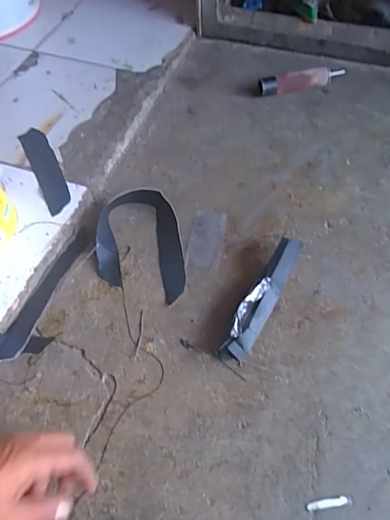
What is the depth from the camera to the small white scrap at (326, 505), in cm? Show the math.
Edges: (305, 508), (350, 499)
True size parallel to the image plane ≈ 4.7 cm
Size in the image = √((350 - 305)² + (508 - 499)²) = 46 px
Focal length ≈ 390 px
Depth = focal length × true size / size in the image = 390 × 4.7 / 46 = 39.8 cm
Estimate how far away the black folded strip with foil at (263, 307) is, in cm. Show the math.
Edges: (291, 239), (228, 360)
True size parallel to the image plane ≈ 18.1 cm
Size in the image = √((291 - 228)² + (360 - 239)²) = 136 px
Depth = focal length × true size / size in the image = 390 × 18.1 / 136 = 51.9 cm
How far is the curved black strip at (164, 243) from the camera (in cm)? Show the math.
Edges: (166, 198), (166, 302)
True size parallel to the image plane ≈ 14.8 cm
Size in the image = 302 - 198 = 104 px
Depth = focal length × true size / size in the image = 390 × 14.8 / 104 = 55.5 cm
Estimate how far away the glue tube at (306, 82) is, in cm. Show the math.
Edges: (258, 89), (345, 72)
True size parallel to the image plane ≈ 16.8 cm
Size in the image = √((345 - 258)² + (89 - 72)²) = 89 px
Depth = focal length × true size / size in the image = 390 × 16.8 / 89 = 73.6 cm
